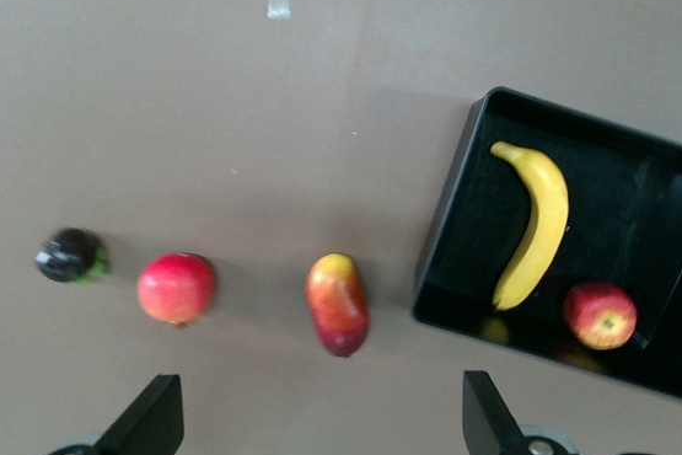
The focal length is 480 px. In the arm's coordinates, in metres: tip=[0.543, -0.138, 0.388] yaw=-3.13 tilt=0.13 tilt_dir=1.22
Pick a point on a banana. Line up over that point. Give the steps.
Banana: pixel (538, 172)
Spot straight below the gripper: (361, 187)
Error right in the image ~ 0.189 m
Error up in the image ~ 0.019 m
Image right, in the arm's axes = (cos(yaw), sin(yaw)) = (cos(-3.13), sin(-3.13)) = (-1.000, -0.012)
Image up, in the arm's axes = (-sin(yaw), cos(yaw)) = (0.012, -1.000)
Move = error right * image right + error up * image up = 0.189 * (-1.000, -0.012) + 0.019 * (0.012, -1.000) = (-0.189, -0.021) m
Goal = tip + move = (0.543, -0.138) + (-0.189, -0.021) = (0.354, -0.159) m
Distance to move = sqrt((-0.189)**2 + (-0.021)**2) = 0.190 m
Lined up to begin with (within 0.02 m)? 0.190 >= 0.02, so no
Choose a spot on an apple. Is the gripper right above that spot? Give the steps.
Apple: pixel (601, 314)
Spot straight below the gripper: (361, 187)
Error right in the image ~ 0.255 m
Error up in the image ~ -0.131 m
Image right, in the arm's axes = (cos(yaw), sin(yaw)) = (cos(-3.13), sin(-3.13)) = (-1.000, -0.012)
Image up, in the arm's axes = (-sin(yaw), cos(yaw)) = (0.012, -1.000)
Move = error right * image right + error up * image up = 0.255 * (-1.000, -0.012) + (-0.131) * (0.012, -1.000) = (-0.257, 0.128) m
Goal = tip + move = (0.543, -0.138) + (-0.257, 0.128) = (0.286, -0.010) m
Distance to move = sqrt((-0.257)**2 + 0.128**2) = 0.287 m
Lined up (within 0.02 m)? 0.287 >= 0.02, so no
